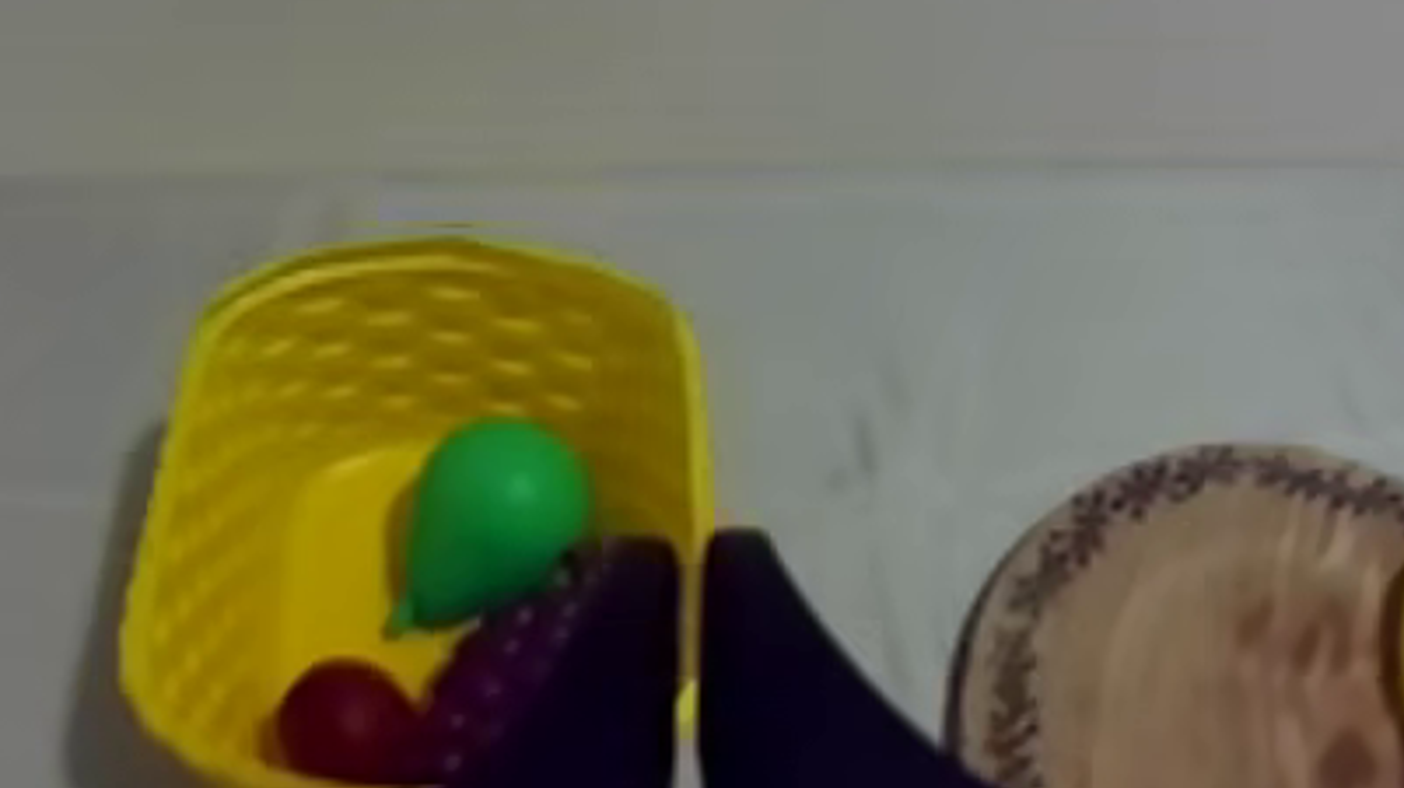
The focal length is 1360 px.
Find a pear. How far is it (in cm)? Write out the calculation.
Pixel: (491, 509)
Endpoints: (406, 517), (586, 541)
Apparent size = √((586 - 406)² + (541 - 517)²) = 182 px
True size ≈ 7.2 cm
Distance = focal length · true size / apparent size = 1360 · 7.2 / 182 = 53.8 cm
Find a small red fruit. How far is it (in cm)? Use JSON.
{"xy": [344, 716], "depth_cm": 42.5}
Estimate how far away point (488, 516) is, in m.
0.501
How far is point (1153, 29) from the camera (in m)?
0.703
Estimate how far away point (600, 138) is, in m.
0.723
